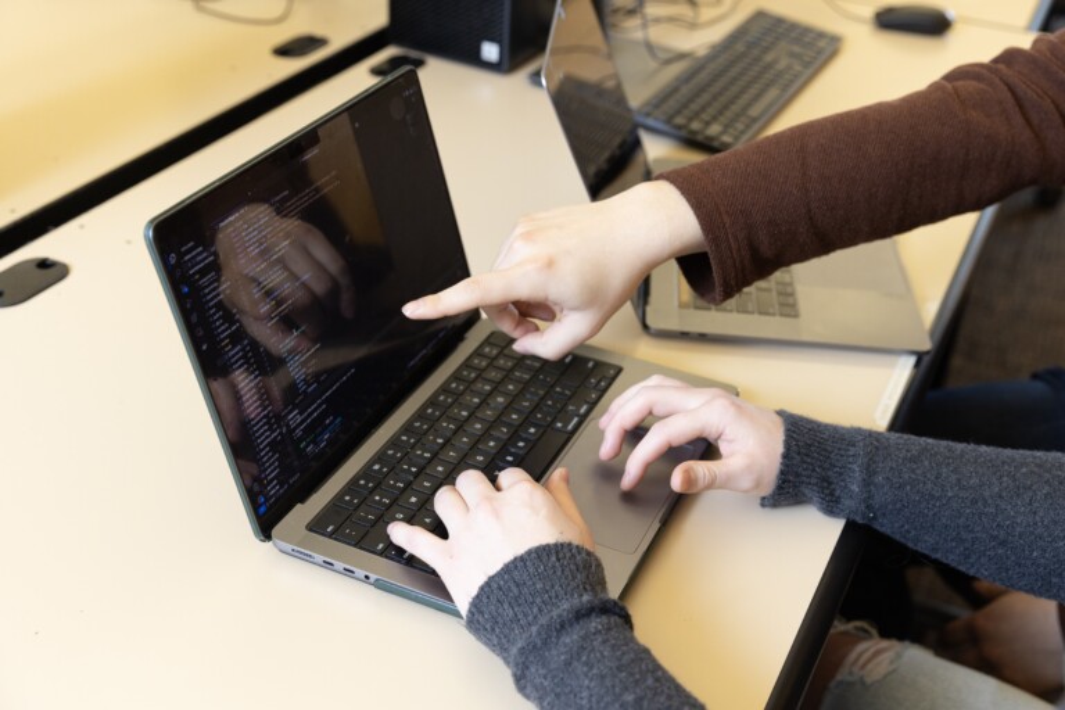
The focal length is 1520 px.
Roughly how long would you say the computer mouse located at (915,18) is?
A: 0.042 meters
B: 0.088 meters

B

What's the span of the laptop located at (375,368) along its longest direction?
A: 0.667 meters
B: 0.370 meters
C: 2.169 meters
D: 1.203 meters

B

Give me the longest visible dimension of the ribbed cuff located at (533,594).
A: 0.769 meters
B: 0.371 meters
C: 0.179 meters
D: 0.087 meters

D

